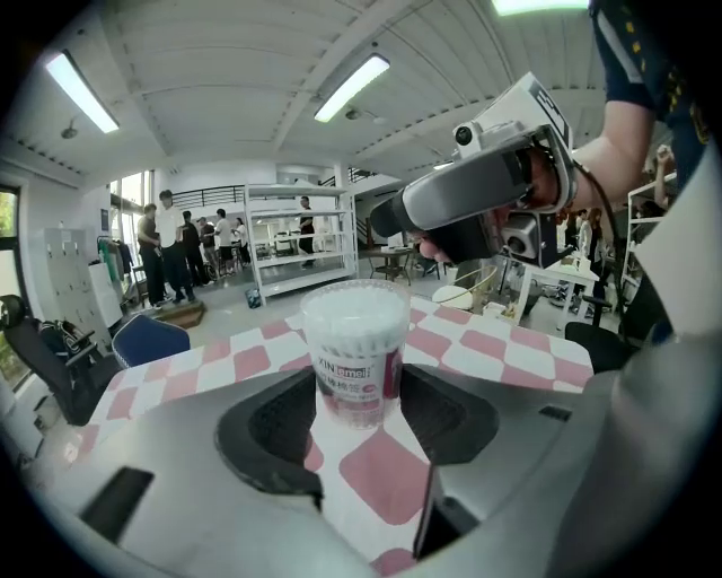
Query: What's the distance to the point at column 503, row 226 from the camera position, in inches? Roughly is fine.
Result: roughly 5 inches
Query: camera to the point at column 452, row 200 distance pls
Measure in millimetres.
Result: roughly 71 millimetres
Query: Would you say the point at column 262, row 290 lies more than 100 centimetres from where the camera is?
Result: yes
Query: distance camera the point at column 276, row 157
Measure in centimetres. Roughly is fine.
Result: roughly 269 centimetres
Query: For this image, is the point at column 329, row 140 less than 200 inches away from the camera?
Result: yes
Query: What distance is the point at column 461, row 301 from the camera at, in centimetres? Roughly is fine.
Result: roughly 117 centimetres
